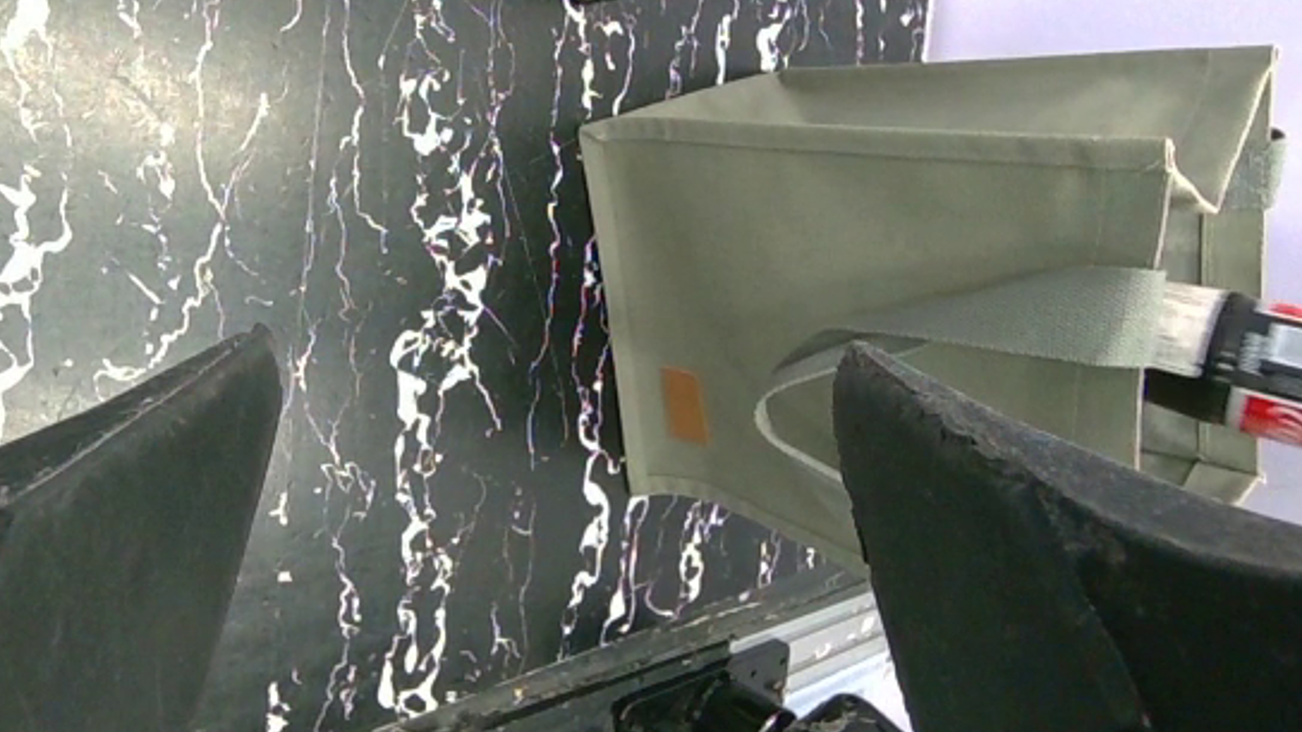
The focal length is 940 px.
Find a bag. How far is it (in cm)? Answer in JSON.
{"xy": [987, 221], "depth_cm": 40.7}
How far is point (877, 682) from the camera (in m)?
0.876
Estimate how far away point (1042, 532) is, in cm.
8.0
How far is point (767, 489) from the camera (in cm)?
54.7
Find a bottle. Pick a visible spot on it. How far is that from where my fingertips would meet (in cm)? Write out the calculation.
Where the fingertips would meet: pixel (550, 348), depth ≈ 14.9 cm
Bottle: pixel (1257, 367), depth ≈ 39.9 cm
Forward = object depth - fingertip depth = 39.9 - 14.9 = 25.0 cm
Right of the fingertips ≈ 30.1 cm
Down from the fingertips ≈ 4.1 cm
Total distance = √(forward² + right² + down²) = √(25.0² + 30.1² + 4.1²) = 39.3 cm
